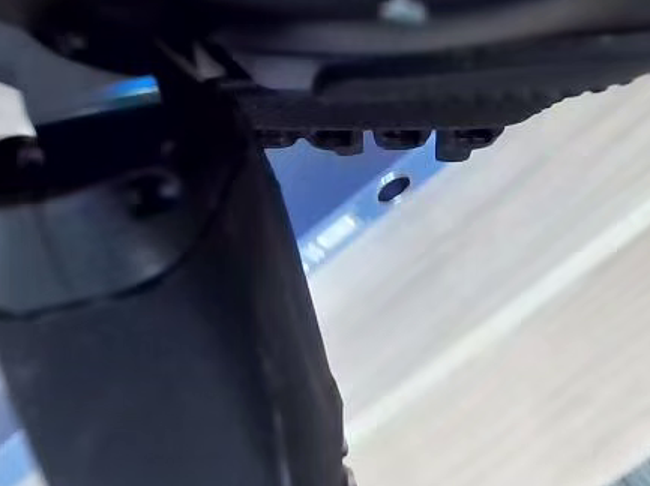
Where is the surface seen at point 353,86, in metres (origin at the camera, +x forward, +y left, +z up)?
(0.063, -0.004, 0.022)

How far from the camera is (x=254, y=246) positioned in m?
0.061

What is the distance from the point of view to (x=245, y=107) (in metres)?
0.070

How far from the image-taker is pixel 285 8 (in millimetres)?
52

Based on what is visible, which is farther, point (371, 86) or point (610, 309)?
point (610, 309)

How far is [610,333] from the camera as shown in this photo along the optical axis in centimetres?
54.2

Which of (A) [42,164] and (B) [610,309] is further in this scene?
(B) [610,309]

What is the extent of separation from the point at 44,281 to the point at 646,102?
0.278 meters

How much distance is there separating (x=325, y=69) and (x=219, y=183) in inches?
0.81

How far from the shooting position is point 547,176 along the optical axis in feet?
0.798

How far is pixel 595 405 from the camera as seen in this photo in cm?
52.3

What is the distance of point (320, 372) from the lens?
0.260ft

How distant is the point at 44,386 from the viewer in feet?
0.173

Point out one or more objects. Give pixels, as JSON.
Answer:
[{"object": "blue folder", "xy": [337, 201]}]

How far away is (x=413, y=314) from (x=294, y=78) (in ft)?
0.684

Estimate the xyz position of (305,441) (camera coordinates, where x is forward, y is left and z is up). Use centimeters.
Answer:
(6.8, 0.3, -3.0)

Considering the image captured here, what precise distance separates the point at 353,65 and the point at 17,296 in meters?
0.048
